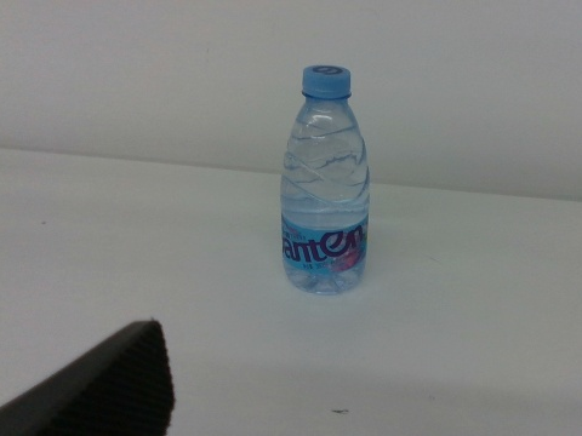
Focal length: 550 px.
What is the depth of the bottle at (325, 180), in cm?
39.3
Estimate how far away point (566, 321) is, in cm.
40.5
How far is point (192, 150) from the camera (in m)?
0.64
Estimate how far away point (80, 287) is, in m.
0.40
